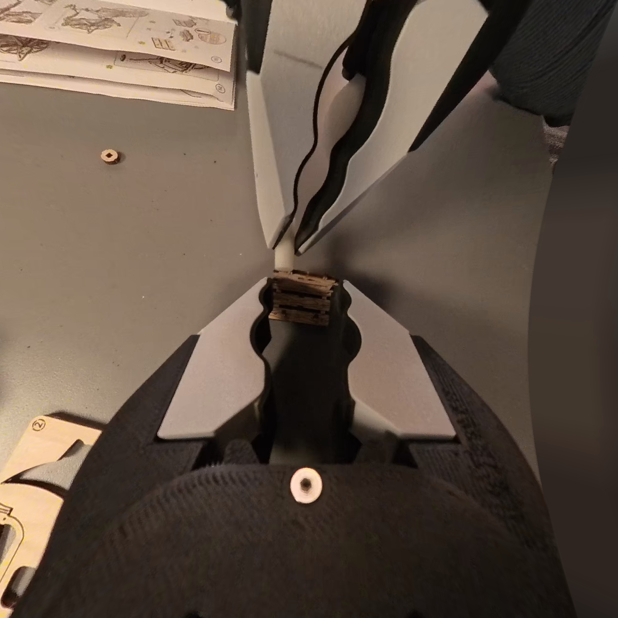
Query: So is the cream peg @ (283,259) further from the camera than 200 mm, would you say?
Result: no
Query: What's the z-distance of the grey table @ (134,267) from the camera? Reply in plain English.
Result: The grey table @ (134,267) is at a depth of 145 mm.
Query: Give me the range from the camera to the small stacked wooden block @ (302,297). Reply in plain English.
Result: The camera sees the small stacked wooden block @ (302,297) at a depth of 148 mm.
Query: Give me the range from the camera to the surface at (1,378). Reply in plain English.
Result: The camera sees the surface at (1,378) at a depth of 121 mm.
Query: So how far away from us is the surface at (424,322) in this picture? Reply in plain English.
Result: The camera depth at the surface at (424,322) is 164 mm.
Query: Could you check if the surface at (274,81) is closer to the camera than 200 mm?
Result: yes
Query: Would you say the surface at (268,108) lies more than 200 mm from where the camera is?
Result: no
